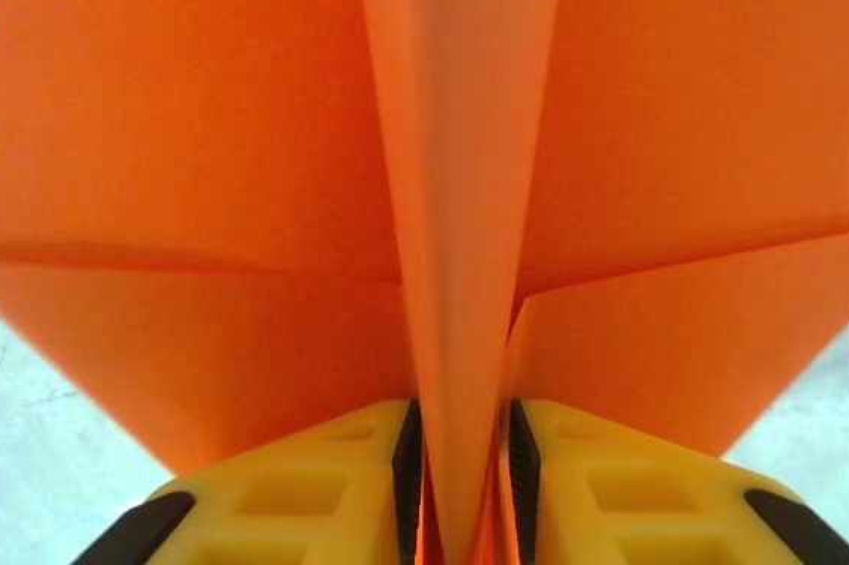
**Which one is closer to the fingertips here, the keel at column 460, row 295 or the wings at column 703, row 69?**
Pretty sure it's the keel.

